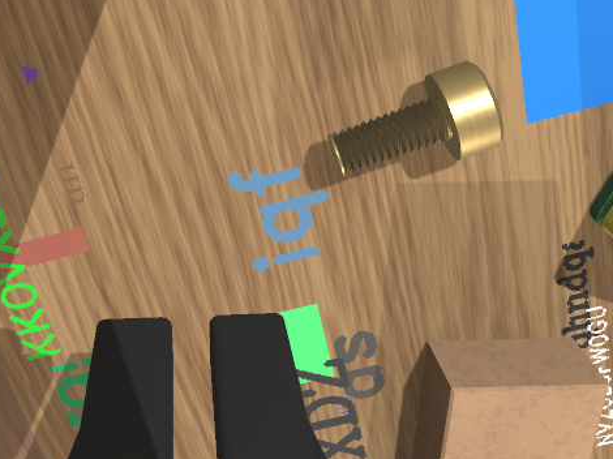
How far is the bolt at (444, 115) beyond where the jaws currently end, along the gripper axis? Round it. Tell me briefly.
Around 4in forward.
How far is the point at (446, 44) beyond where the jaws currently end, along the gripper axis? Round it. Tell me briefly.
Around 4in forward.
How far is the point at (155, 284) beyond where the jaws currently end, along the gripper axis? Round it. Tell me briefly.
Around 4in forward.
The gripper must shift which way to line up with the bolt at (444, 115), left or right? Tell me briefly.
It's right for the bolt at (444, 115).
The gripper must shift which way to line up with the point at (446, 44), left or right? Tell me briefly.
Right!
